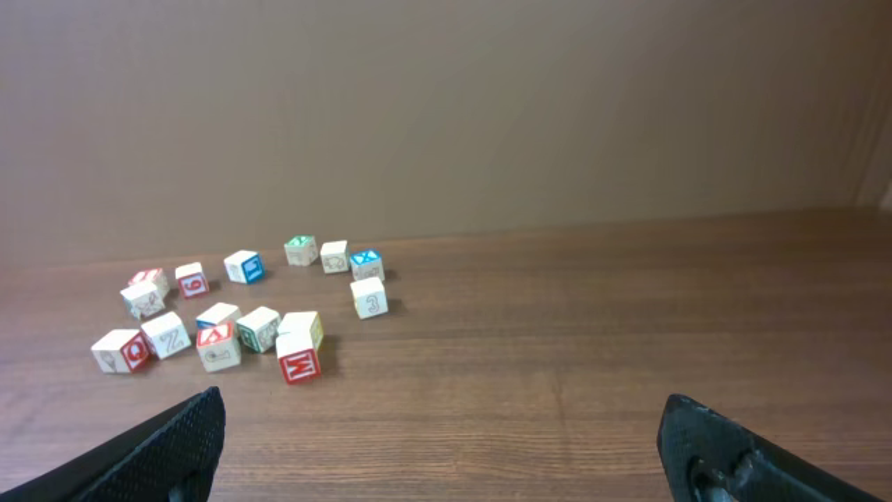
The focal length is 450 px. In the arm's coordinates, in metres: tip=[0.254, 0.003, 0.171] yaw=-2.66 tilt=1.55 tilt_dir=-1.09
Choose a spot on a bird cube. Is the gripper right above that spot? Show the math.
Bird cube: pixel (218, 336)
Spot straight below the gripper: below the image
Gap right in the image ≈ -0.218 m
Gap up in the image ≈ 0.262 m
Image right, in the arm's axes = (cos(yaw), sin(yaw)) = (cos(-2.66), sin(-2.66)) = (-0.886, -0.463)
Image up, in the arm's axes = (-sin(yaw), cos(yaw)) = (0.463, -0.886)
Move = gap right × image right + gap up × image up = -0.218 × (-0.886, -0.463) + 0.262 × (0.463, -0.886) = (0.314, -0.131) m
Goal = tip + move = (0.254, 0.003) + (0.314, -0.131) = (0.568, -0.128) m
Distance to move = √(0.314² + (-0.131)²) = 0.340 m
Lined up (within 0.02 m)? 0.340 ≥ 0.02, so no
